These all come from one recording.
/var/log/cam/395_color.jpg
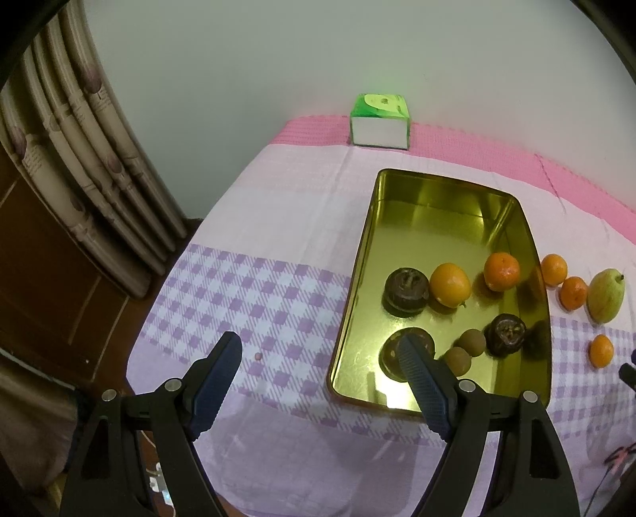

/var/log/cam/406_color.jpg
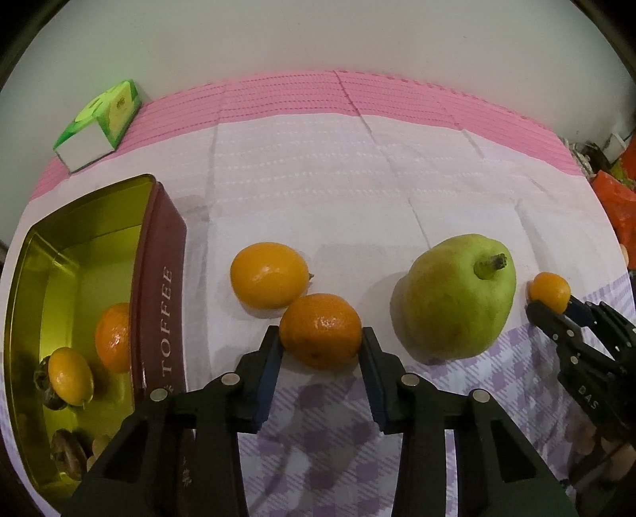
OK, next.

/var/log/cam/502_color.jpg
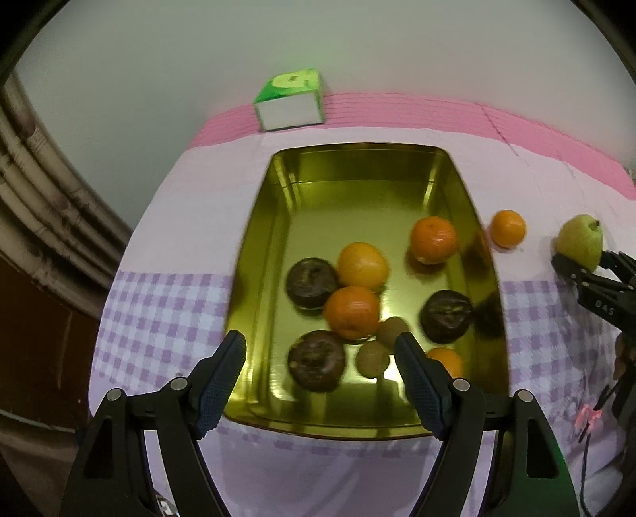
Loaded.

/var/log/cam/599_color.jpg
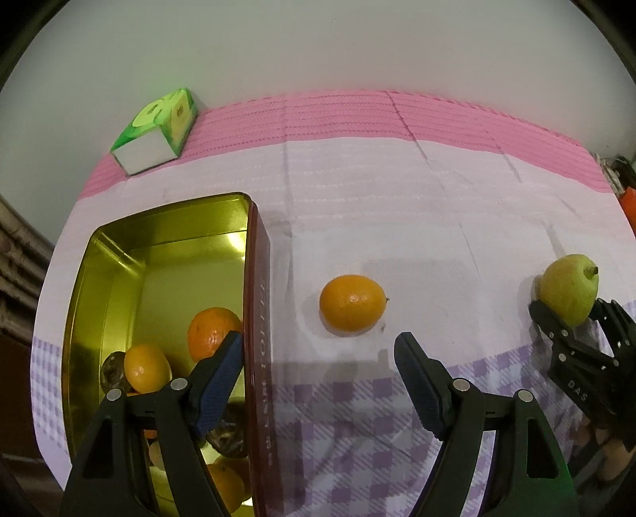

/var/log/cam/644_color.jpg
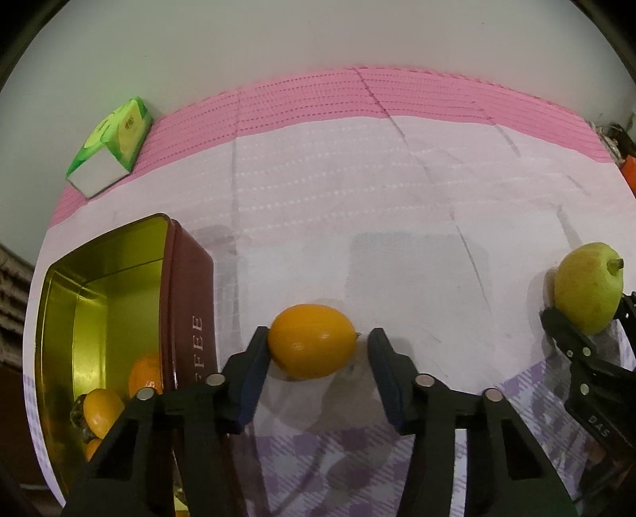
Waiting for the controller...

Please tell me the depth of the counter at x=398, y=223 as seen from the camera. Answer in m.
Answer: roughly 0.150 metres
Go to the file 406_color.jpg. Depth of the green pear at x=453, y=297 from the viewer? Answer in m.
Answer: roughly 0.090 metres
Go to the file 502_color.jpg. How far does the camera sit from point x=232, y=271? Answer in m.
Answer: roughly 0.212 metres
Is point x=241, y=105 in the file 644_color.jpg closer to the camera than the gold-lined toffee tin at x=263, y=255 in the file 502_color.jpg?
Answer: nope
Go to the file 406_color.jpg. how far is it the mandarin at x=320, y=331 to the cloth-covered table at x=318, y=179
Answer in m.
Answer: roughly 0.123 metres
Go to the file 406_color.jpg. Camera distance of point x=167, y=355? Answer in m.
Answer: roughly 0.100 metres
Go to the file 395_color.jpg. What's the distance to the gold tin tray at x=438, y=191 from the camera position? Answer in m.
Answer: roughly 0.246 metres
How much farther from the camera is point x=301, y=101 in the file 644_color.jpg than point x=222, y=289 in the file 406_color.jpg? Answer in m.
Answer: 0.085 metres
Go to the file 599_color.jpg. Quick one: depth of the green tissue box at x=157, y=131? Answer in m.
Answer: roughly 0.215 metres
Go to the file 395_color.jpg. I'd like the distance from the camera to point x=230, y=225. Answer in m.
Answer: roughly 0.294 metres
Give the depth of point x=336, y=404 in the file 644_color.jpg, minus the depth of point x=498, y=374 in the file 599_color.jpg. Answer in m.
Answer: -0.021 metres
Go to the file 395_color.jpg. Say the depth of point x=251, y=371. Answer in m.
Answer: roughly 0.193 metres
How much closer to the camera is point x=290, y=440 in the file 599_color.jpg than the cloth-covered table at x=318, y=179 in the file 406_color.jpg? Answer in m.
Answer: 0.051 metres
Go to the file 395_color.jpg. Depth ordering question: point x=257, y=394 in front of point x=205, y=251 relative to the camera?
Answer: yep
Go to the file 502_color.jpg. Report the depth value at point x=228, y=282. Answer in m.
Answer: roughly 0.208 metres
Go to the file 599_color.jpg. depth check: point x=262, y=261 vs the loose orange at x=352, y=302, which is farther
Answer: point x=262, y=261
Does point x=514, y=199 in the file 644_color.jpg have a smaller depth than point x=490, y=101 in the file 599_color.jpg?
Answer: yep
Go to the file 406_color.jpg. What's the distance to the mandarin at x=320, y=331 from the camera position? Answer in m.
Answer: roughly 0.098 metres
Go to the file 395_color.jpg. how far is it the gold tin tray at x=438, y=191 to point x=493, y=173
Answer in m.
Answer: roughly 0.168 metres
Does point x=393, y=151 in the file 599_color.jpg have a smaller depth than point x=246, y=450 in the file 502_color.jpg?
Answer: nope
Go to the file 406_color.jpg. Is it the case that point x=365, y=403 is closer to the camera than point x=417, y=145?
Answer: yep
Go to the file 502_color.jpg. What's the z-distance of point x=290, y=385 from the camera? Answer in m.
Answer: roughly 0.161 metres
